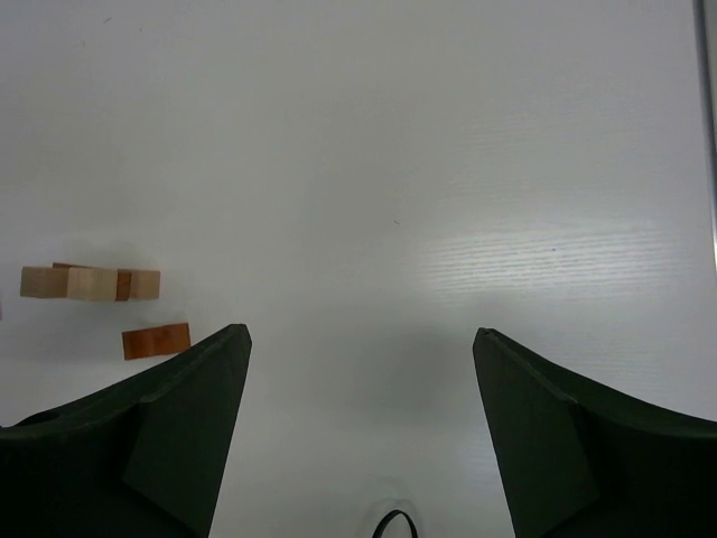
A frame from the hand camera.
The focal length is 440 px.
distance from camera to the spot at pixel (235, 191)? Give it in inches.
roughly 17.7 in
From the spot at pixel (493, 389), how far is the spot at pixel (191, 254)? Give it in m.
roughly 0.405 m
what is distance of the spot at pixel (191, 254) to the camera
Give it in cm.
roughly 46.3 cm
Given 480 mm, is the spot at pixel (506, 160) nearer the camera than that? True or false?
true
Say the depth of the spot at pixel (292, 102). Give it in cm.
roughly 43.6 cm
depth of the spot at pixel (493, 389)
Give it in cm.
roughly 12.8 cm
